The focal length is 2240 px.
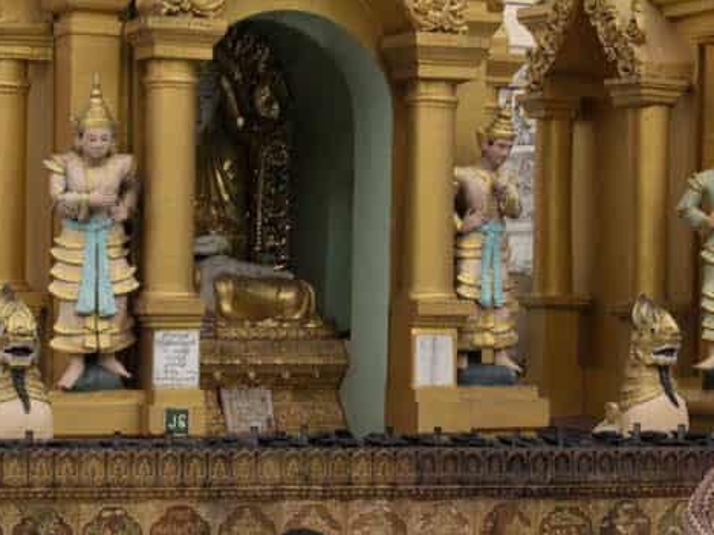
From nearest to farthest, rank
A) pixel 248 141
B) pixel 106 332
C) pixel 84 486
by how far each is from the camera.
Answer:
pixel 84 486 < pixel 106 332 < pixel 248 141

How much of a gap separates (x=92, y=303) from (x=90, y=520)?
2.31 meters

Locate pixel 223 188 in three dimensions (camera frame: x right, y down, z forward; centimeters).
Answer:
(-82, -49, 1390)

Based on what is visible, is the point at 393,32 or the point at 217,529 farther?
the point at 393,32

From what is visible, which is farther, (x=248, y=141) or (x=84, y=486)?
(x=248, y=141)

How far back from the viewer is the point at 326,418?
13140 mm

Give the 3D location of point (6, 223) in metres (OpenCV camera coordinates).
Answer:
(-1.94, -0.24, 12.39)

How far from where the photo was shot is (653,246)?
48.8 feet

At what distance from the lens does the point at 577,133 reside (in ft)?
52.9

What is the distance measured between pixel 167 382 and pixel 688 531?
528 centimetres

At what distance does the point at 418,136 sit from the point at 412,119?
126mm

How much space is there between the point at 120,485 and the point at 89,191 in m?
2.44

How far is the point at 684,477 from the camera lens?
34.0 ft

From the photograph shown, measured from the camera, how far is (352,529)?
986 centimetres

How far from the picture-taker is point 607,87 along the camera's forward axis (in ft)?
49.8

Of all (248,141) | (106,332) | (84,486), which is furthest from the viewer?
(248,141)

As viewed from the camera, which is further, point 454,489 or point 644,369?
point 644,369

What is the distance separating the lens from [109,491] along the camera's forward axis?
9553 mm

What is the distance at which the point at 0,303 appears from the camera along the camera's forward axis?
36.6ft

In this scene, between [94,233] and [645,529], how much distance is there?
3305 millimetres

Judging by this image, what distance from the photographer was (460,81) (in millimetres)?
12616

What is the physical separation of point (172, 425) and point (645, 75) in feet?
15.1

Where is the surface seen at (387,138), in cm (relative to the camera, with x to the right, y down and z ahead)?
(17, -73, 1281)
